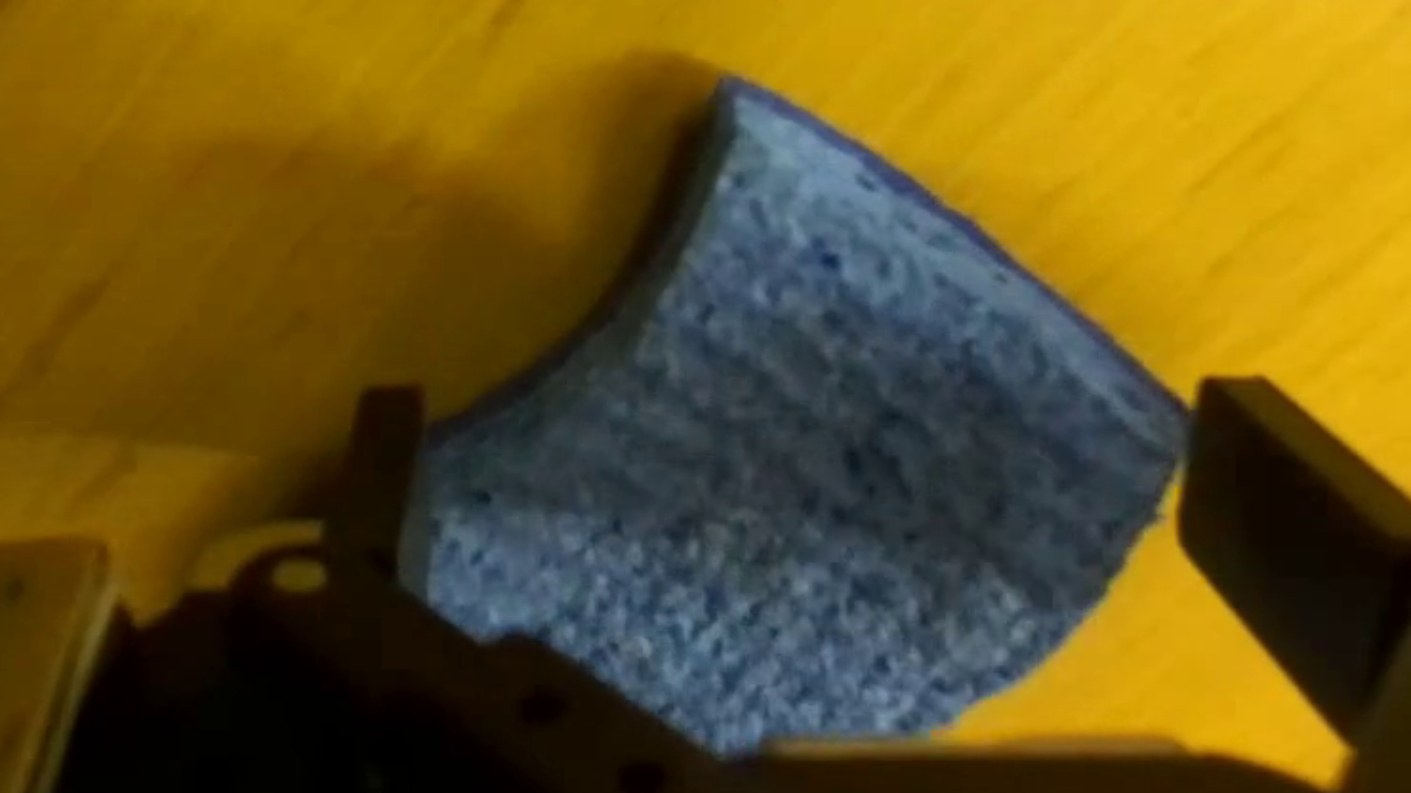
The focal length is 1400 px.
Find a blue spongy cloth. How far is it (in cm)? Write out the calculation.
Location: (797, 500)
Opposite edges: (591, 323), (1018, 673)
Span in pixels = √((1018 - 591)² + (673 - 323)²) = 552 px
Actual span ≈ 6.6 cm
Distance from the camera = focal length · actual span / span in pixels = 1400 · 6.6 / 552 = 16.7 cm
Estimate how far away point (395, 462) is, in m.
0.142
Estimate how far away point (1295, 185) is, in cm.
16.3
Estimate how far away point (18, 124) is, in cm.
15.3
